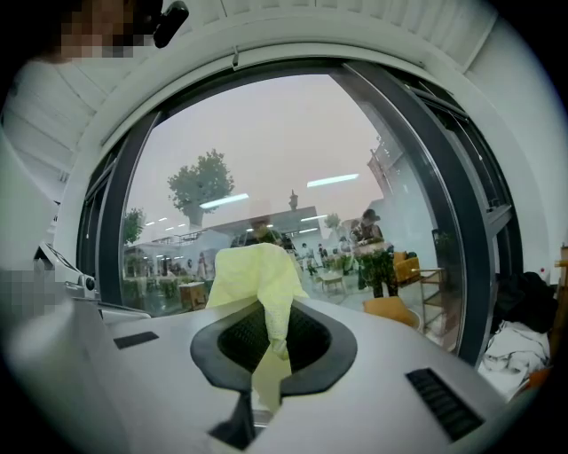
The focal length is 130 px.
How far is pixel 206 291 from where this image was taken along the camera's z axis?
3.480 metres

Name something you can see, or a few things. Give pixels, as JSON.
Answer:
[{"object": "glass", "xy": [265, 160]}, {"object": "cloth", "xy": [254, 275]}]
